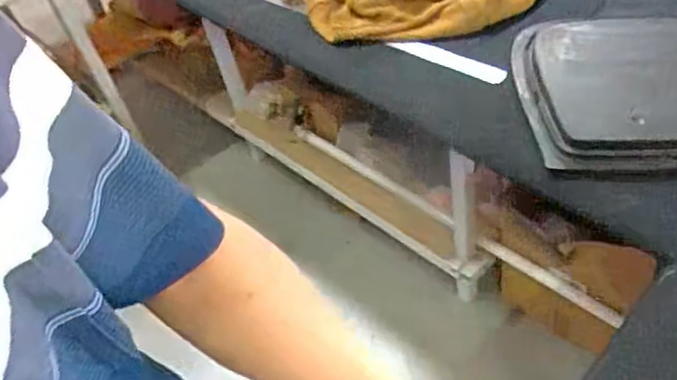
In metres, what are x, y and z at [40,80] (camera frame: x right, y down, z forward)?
(-0.120, -0.046, 0.280)

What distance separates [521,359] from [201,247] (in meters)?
1.370

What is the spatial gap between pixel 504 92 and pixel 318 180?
0.856 metres

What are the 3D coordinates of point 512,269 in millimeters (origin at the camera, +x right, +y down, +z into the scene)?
(424, 196, 1449)

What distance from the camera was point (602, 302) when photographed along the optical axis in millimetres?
1271

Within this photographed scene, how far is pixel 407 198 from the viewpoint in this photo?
167.0cm

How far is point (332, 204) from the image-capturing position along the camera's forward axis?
1838mm

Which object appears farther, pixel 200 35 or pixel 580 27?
pixel 200 35

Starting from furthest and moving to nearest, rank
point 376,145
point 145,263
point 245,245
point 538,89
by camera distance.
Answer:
point 376,145, point 538,89, point 245,245, point 145,263

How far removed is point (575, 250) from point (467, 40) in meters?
0.483

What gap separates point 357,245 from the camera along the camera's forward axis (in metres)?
1.822

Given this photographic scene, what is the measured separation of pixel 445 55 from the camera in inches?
48.22

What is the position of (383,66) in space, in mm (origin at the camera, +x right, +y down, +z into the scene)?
(94, -254, 1253)

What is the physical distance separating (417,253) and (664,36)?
85.6 centimetres

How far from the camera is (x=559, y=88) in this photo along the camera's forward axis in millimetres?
1042

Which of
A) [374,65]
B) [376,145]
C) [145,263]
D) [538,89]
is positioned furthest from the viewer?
[376,145]

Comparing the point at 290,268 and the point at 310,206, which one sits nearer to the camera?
the point at 290,268

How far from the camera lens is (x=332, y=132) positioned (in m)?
1.789

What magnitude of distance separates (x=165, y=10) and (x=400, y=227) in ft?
3.201

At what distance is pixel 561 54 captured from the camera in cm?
108.4

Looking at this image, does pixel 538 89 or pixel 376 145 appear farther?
pixel 376 145

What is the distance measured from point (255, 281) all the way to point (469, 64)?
873mm

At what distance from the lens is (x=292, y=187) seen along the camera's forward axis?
1927 mm
